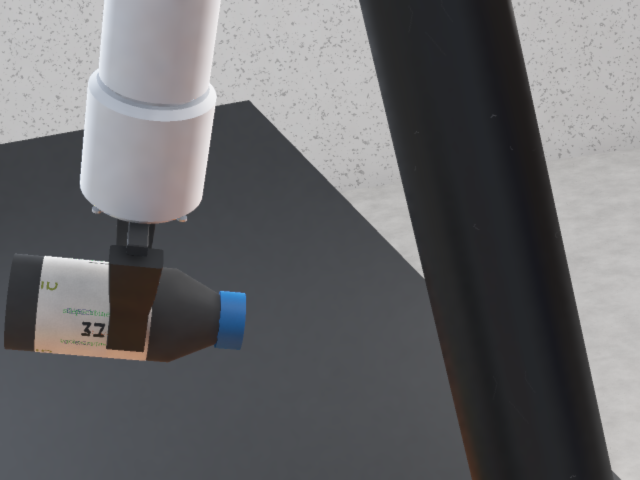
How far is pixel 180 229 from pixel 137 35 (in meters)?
0.87

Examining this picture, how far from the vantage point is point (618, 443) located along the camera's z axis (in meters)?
2.19

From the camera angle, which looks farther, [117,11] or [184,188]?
[184,188]

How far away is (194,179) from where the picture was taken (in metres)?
0.60

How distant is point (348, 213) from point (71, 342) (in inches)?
30.06

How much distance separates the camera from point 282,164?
1.61 m

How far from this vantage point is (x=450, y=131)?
0.41 meters

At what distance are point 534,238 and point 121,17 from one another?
8.85 inches

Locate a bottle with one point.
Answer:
[81, 312]

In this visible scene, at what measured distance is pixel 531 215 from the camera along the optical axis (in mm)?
414

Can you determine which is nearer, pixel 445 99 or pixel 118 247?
pixel 445 99

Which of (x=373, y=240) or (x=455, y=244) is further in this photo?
(x=373, y=240)

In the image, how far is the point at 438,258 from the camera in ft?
1.38

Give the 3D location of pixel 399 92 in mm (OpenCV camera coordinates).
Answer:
(26, -48, 411)

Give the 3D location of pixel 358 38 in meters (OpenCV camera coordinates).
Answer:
(0.114, -0.595, 3.746)

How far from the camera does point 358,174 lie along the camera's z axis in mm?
3874

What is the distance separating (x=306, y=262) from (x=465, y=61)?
850mm

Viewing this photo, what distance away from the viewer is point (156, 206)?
59.0 centimetres
